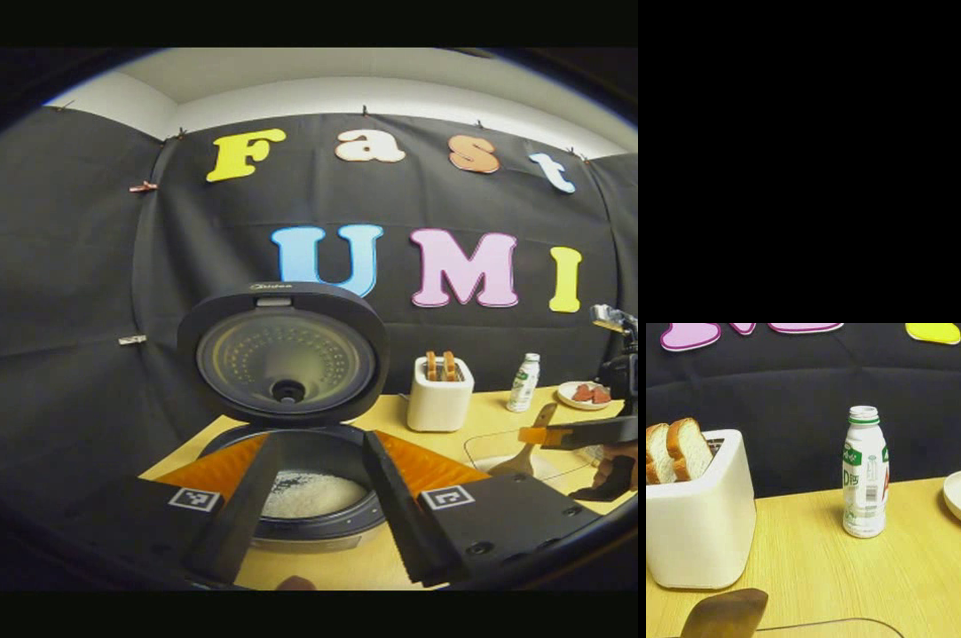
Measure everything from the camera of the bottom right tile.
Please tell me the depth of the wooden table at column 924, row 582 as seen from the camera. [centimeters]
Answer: 37.7 cm
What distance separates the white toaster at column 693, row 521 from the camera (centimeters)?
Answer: 32.4 cm
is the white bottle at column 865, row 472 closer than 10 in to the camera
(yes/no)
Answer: No
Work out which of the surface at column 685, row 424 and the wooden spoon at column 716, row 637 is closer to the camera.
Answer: The wooden spoon at column 716, row 637
